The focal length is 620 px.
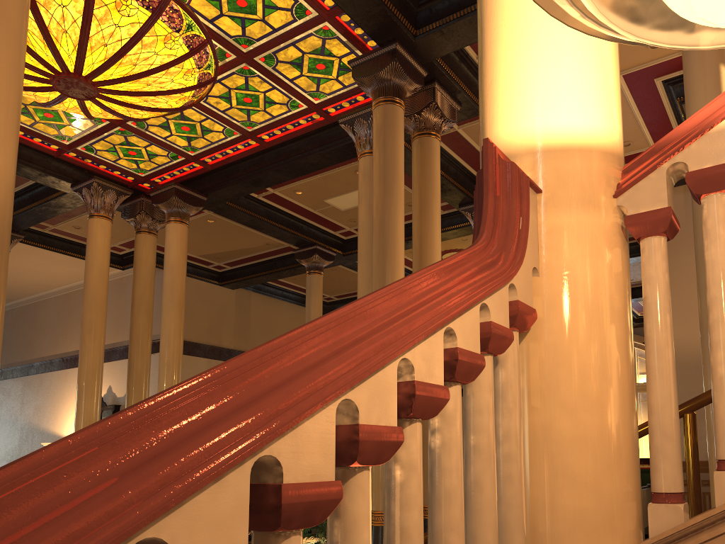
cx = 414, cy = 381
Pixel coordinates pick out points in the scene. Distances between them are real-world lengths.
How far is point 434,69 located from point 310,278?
6394mm

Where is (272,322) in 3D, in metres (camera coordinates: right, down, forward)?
(-3.86, -1.64, 17.09)

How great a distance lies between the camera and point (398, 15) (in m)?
6.30

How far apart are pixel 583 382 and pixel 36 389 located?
19.1m

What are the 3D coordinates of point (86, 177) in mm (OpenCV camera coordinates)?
(-5295, -3305, 9964)

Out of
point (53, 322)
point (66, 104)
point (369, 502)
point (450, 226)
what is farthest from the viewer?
point (53, 322)

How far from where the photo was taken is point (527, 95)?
1404mm

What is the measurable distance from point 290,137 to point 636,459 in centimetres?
880

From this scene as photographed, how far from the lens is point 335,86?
7.86m

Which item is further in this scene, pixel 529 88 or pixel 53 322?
pixel 53 322

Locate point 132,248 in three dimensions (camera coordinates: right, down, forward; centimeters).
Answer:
(-620, -295, 1363)

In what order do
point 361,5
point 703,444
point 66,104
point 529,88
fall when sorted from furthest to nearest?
point 703,444 > point 66,104 > point 361,5 > point 529,88

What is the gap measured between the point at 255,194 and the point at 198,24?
4500 millimetres

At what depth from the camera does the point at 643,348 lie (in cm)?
2137

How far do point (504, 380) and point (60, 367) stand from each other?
59.1 ft

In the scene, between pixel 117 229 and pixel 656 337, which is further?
pixel 117 229

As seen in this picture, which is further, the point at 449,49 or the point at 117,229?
the point at 117,229

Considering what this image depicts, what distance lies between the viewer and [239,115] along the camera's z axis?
334 inches

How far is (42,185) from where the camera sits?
1038cm

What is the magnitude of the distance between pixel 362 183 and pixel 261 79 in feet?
5.83

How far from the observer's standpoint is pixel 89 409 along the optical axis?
939cm

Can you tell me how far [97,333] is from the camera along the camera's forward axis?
9566 millimetres

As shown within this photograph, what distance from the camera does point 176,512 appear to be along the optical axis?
526 mm
